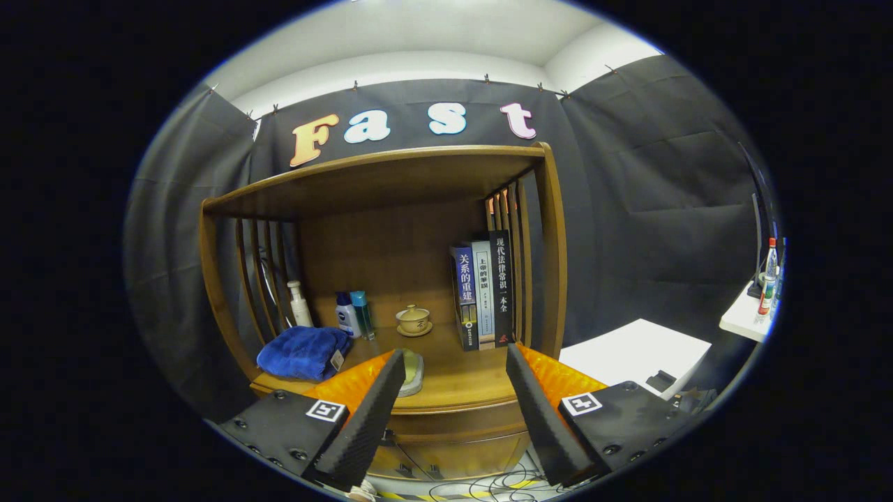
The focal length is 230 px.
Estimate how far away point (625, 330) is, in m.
0.625
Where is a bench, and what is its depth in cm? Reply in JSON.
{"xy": [460, 388], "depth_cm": 33.4}
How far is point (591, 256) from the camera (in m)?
1.029
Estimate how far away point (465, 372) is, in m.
0.383
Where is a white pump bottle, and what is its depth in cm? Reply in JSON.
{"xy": [299, 305], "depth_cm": 50.3}
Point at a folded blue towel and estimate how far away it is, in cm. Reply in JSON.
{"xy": [305, 353], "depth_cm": 35.2}
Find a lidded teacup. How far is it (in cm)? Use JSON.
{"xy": [413, 320], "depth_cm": 54.9}
